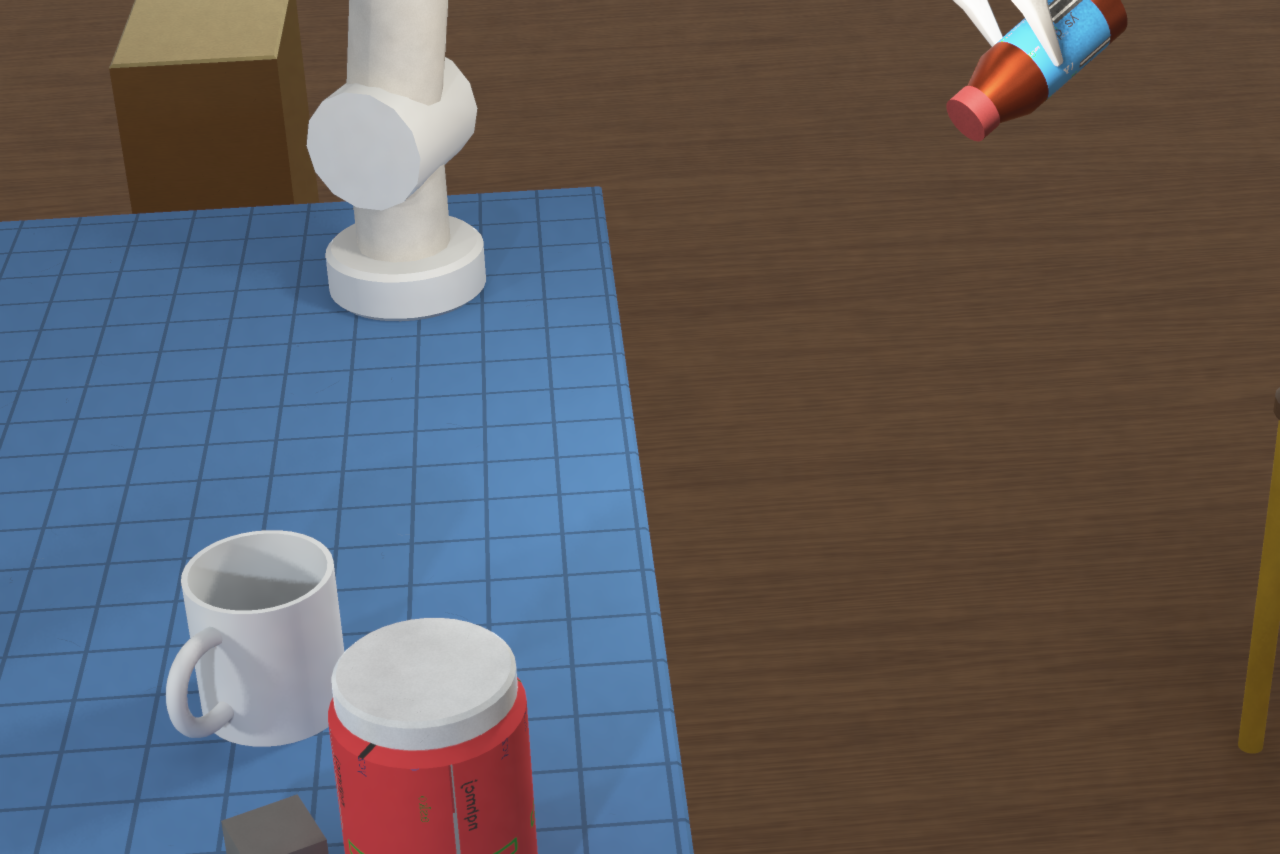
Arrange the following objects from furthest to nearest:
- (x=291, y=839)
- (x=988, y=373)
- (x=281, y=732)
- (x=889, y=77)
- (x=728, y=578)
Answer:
1. (x=889, y=77)
2. (x=988, y=373)
3. (x=728, y=578)
4. (x=281, y=732)
5. (x=291, y=839)

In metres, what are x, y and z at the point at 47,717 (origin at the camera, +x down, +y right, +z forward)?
(0.147, -0.300, 1.130)

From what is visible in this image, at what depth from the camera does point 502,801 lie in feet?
3.08

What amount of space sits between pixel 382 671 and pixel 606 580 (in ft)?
0.98

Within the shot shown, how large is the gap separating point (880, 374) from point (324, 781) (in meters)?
2.36

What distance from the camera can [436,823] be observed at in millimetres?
926

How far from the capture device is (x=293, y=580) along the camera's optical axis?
1138 mm

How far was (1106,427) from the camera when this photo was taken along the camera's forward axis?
321.2 cm

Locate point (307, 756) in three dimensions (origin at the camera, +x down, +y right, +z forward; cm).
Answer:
(16.2, -16.3, 109.6)

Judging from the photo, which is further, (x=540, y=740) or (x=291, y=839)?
(x=540, y=740)

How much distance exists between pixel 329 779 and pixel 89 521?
0.29m

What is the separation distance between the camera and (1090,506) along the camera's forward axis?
303.0 centimetres

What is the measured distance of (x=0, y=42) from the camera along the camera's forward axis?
4.78 metres

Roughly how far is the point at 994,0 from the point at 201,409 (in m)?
3.67

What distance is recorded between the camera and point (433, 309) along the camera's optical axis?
1497mm

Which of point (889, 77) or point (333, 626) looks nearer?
point (333, 626)

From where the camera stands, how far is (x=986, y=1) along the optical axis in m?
1.31
